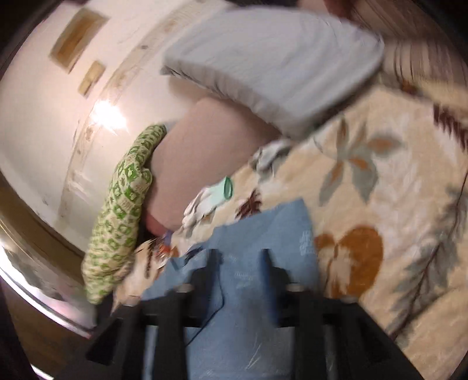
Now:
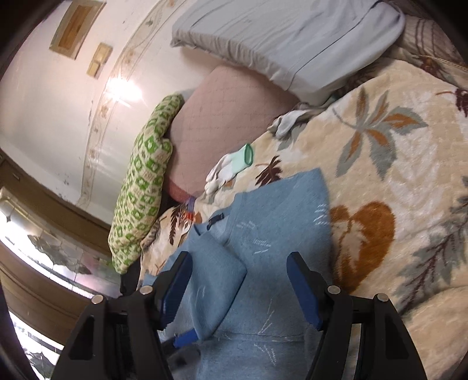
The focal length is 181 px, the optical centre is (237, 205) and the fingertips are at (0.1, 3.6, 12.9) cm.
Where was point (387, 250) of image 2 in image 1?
[378, 270]
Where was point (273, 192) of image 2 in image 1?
[253, 223]
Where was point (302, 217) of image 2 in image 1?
[286, 247]
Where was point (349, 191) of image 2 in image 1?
[333, 217]
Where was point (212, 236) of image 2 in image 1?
[190, 271]
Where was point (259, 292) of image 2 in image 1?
[243, 327]
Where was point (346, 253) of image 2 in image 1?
[336, 279]
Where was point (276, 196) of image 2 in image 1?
[258, 228]
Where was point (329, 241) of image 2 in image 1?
[316, 269]
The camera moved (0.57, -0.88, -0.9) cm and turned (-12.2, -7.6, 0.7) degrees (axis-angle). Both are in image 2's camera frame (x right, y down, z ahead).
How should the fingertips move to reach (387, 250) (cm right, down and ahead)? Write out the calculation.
Same point in image 1: (378, 270)
Lens distortion: too large to triangulate
Depth ~ 12.2 cm
Right of the camera ~ 14.2 cm
Down from the camera ~ 4.2 cm
Offset = (right, down, depth) - fingertips = (14.2, 4.2, 12.2) - (0.1, 3.6, 12.9) = (14.1, 0.6, -0.7) cm
Between the fingers? no
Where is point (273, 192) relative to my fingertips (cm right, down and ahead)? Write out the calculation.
Same point in image 1: (253, 223)
Lens distortion: small
Corrected for the turn = (253, 223) rotated by (12.2, 7.6, -0.7) degrees = (278, 184)
Shift in y = 184 - 192 = -8 px, too small to triangulate
Depth ~ 27.7 cm
Right of the camera = (x - centre x) * depth / focal length = (273 - 237) * 27.7 / 181 = 5.5 cm
Down from the camera = (y - centre y) * depth / focal length = (192 - 205) * 27.7 / 181 = -2.0 cm
Offset = (right, down, depth) - fingertips = (5.5, -2.0, 27.7) - (0.1, 3.6, 12.9) = (5.4, -5.6, 14.8) cm
Between the fingers? no
